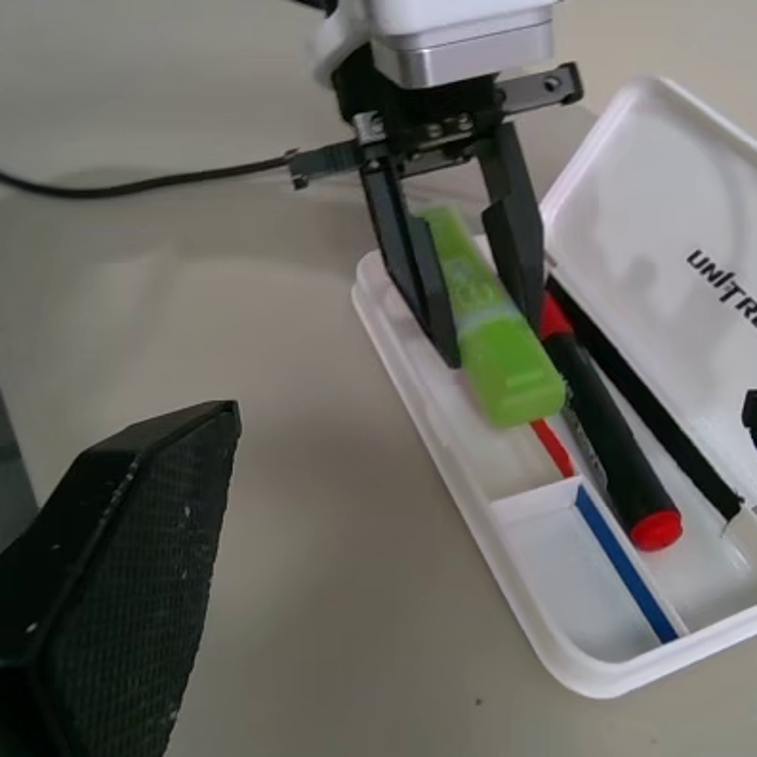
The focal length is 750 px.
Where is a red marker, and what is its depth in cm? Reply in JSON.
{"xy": [643, 506], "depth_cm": 22.9}
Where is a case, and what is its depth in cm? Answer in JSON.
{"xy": [727, 277], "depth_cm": 25.7}
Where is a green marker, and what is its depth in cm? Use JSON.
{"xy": [508, 365], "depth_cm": 24.3}
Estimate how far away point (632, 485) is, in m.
0.234
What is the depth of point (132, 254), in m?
0.310
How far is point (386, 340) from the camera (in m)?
0.271
